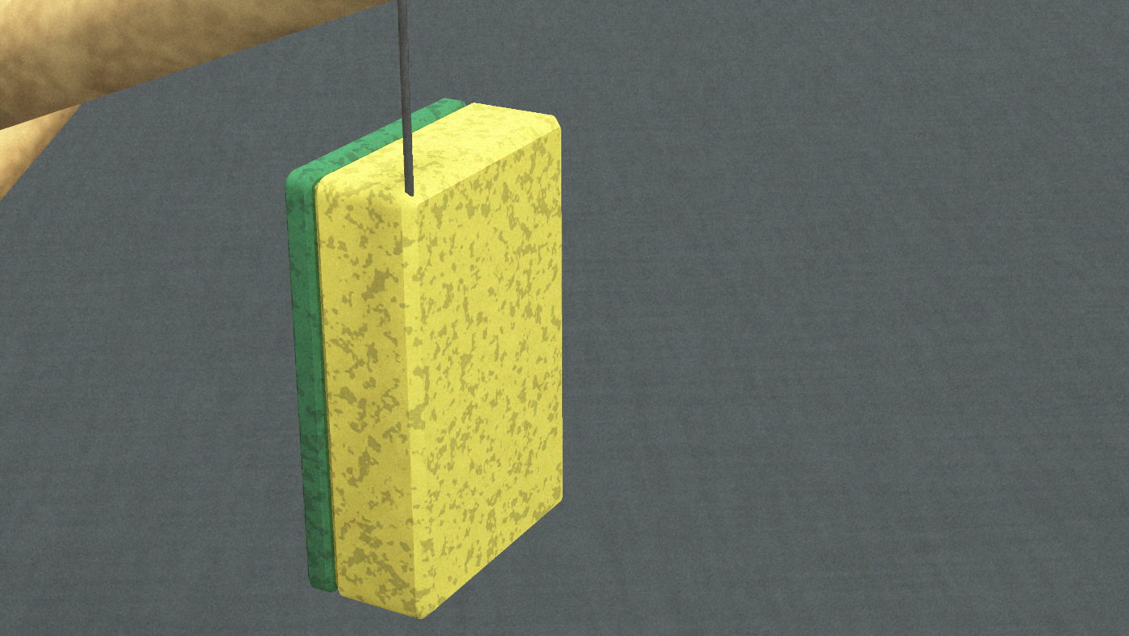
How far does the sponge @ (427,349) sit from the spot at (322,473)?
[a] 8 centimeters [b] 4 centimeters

b

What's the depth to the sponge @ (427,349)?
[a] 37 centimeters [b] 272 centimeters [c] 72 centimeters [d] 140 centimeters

a

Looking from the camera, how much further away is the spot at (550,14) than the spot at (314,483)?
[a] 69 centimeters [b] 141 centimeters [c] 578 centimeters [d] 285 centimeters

a

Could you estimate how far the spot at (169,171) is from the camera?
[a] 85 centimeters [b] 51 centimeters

a

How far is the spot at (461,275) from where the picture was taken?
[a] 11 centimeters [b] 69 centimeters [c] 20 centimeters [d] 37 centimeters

d

